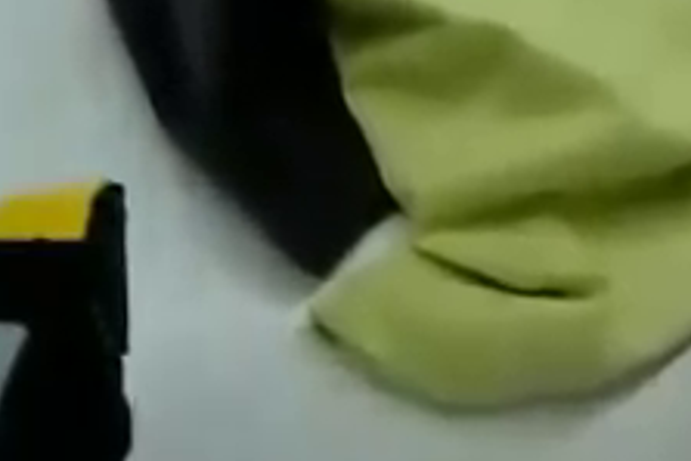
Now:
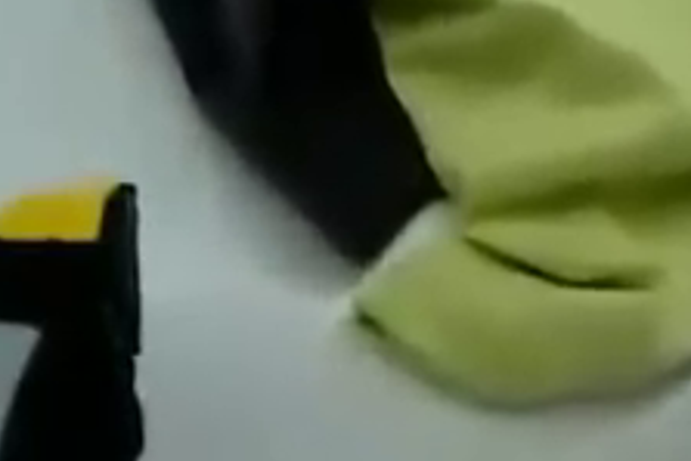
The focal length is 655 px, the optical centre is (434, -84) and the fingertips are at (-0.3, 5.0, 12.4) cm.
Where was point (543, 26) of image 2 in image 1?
[492, 42]
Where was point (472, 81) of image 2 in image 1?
[426, 97]
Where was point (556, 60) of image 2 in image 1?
[506, 74]
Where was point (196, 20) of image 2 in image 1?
[158, 48]
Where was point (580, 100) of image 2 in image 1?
[532, 112]
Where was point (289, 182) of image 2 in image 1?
[249, 200]
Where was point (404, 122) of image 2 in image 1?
[359, 139]
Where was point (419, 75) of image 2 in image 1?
[375, 93]
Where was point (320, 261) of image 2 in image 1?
[278, 274]
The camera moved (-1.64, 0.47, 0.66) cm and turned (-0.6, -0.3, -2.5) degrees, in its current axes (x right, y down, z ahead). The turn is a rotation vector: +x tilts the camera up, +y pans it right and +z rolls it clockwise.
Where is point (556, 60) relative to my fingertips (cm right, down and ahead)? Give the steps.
Same point in image 1: (506, 74)
Lens distortion: small
Without the rotation = (506, 74) rotated by (0.6, 0.3, 2.5) degrees = (502, 70)
Shift in x = 502 − 556 = -54 px
Pixels from centre = 502 − 434 = 68 px
Depth = (focal length × move right − pixels from centre × move ahead) / shift = (655 × (-1.64) − 68 × 0.66) / (-54) = (-1074.2 − 44.88) / (-54) = -1119.08 / (-54) = 20.7 cm
Right of the camera ≈ 3.9 cm
Down from the camera ≈ 4.7 cm
From the fingertips = (right, down, depth) − fingertips = (3.9, 4.7, 20.7) − (-0.3, 5.0, 12.4) = (4.2, -0.3, 8.3) cm
Between the fingers? no
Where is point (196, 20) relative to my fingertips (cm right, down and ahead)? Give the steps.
Same point in image 1: (158, 48)
Lens distortion: too large to triangulate
Depth by eye ≈ 19.2 cm
Right of the camera ≈ -7.4 cm
Down from the camera ≈ 3.2 cm
From the fingertips = (right, down, depth) − fingertips = (-7.4, 3.2, 19.2) − (-0.3, 5.0, 12.4) = (-7.1, -1.8, 6.8) cm
Between the fingers? no
